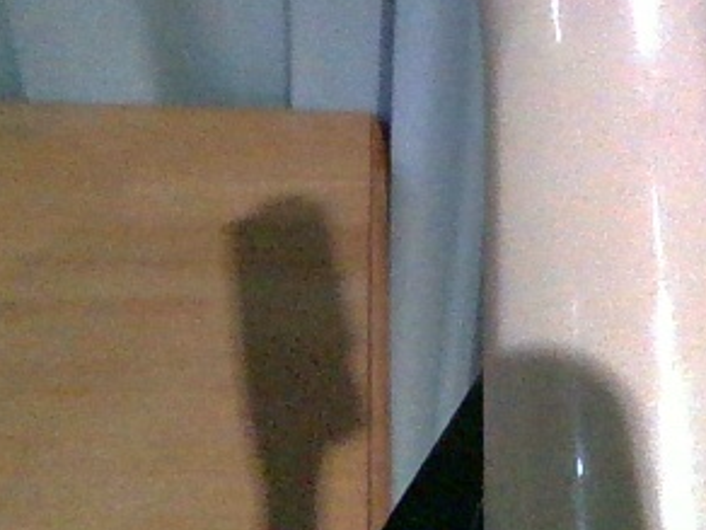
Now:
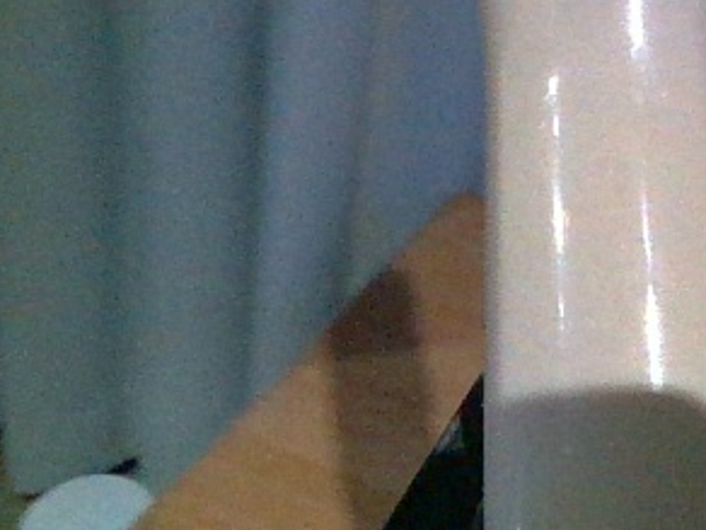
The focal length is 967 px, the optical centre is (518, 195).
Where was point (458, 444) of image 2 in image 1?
on the gripper
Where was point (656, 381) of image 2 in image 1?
moved
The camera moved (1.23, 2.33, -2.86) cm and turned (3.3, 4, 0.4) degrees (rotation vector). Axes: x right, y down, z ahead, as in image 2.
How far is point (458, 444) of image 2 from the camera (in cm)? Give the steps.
Match in image 1: it moves with the camera, so can't triangulate
Depth by eye ≈ 8.6 cm
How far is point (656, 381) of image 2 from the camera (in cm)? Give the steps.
Match in image 1: it moved, so can't triangulate
Depth by eye ≈ 7.4 cm
